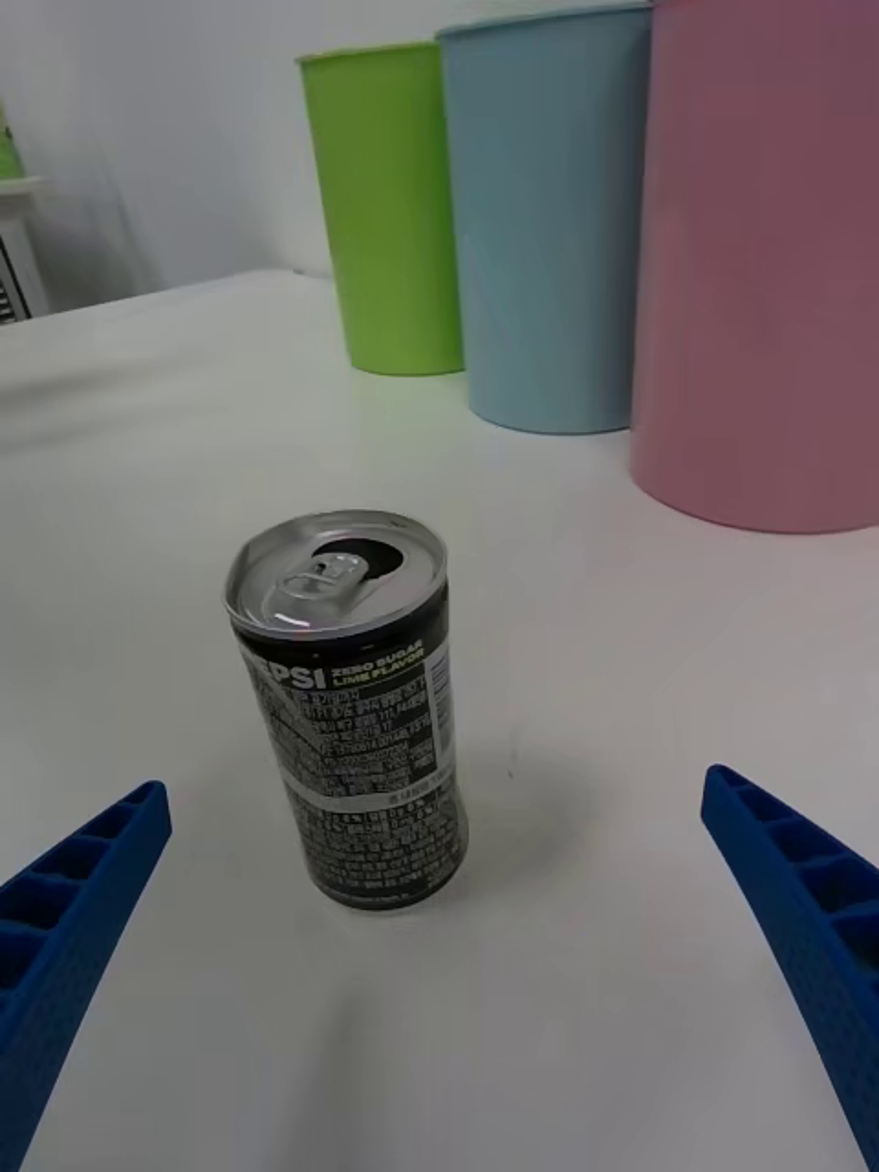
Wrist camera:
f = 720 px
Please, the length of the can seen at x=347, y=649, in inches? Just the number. 4
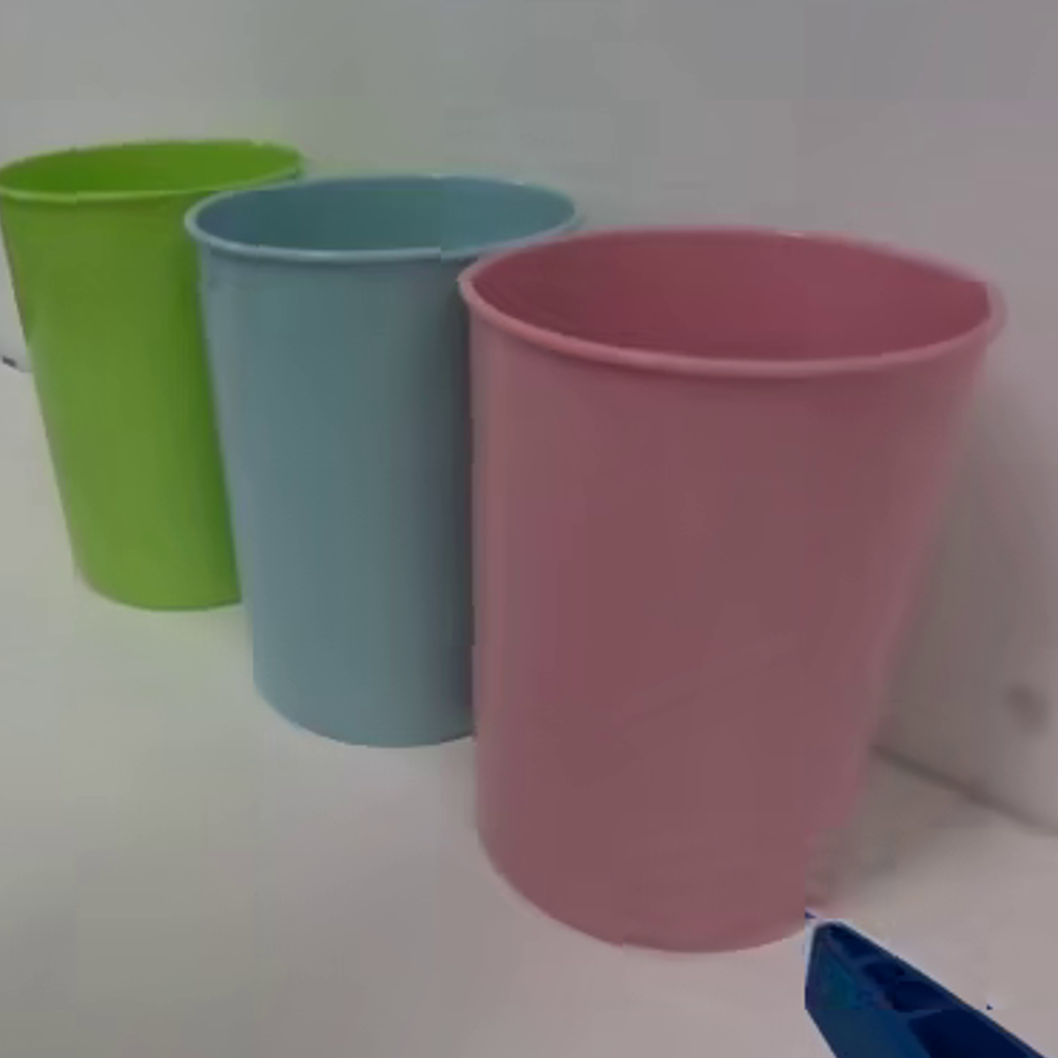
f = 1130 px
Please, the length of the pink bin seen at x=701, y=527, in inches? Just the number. 10
